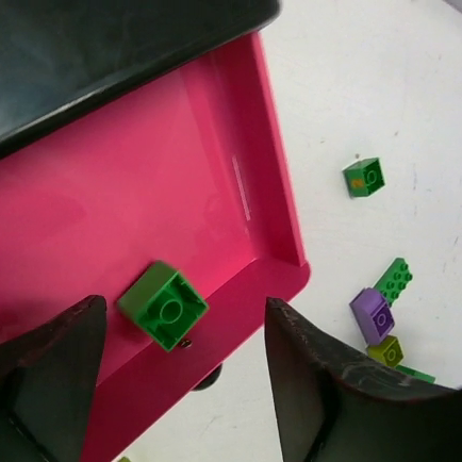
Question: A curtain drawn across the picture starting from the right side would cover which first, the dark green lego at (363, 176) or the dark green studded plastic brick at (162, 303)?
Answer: the dark green lego

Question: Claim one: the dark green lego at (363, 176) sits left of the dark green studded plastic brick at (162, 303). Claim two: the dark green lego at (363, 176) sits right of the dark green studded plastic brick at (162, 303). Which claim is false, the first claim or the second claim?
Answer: the first claim

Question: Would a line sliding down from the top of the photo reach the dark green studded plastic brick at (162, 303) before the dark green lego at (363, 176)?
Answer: no

